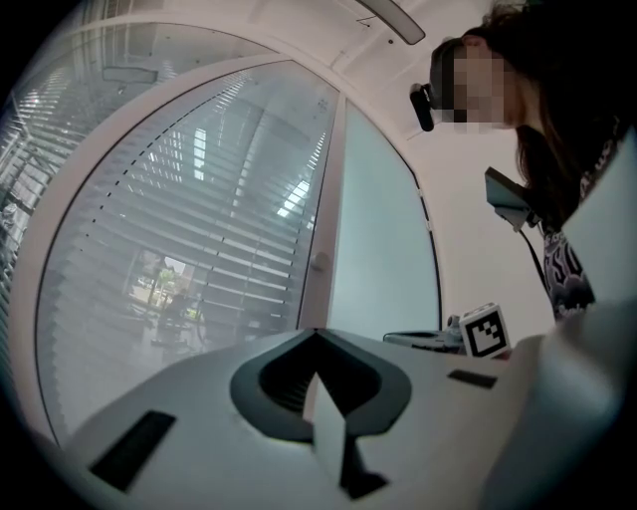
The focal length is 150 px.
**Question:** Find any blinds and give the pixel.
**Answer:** <199, 228>

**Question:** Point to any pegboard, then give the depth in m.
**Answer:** no pegboard in view

